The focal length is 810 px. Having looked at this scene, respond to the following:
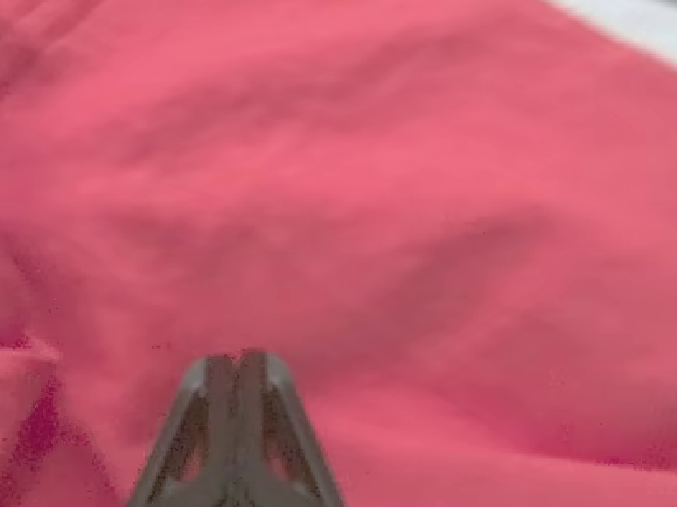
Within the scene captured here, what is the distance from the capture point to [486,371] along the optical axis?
0.339 feet

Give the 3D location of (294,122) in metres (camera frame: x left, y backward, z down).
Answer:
(0.006, -0.113, -0.018)

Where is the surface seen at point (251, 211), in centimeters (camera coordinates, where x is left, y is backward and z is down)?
(1.1, -10.4, -0.5)

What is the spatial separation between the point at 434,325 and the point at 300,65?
0.040 meters

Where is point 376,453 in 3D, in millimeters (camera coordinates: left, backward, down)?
(-4, -99, 24)

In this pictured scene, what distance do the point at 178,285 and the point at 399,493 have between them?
3.8 cm

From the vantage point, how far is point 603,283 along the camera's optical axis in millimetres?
107

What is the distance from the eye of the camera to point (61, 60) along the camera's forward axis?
118 mm

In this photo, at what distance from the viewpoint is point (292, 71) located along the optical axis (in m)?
0.114

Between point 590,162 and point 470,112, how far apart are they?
0.017m

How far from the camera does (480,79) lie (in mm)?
120

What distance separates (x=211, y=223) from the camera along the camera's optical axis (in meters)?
0.104

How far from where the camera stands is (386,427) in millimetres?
102

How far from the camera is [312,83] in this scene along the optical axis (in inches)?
4.49

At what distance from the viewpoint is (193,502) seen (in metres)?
0.075

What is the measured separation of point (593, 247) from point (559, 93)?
0.025 m
